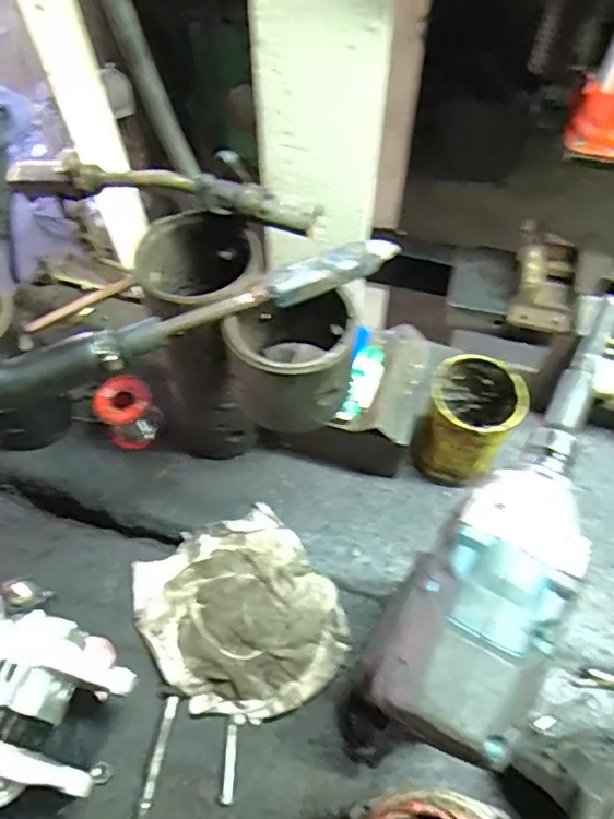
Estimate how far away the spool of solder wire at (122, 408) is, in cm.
60.8
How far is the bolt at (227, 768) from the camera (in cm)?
48.0
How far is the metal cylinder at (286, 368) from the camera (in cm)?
44.0
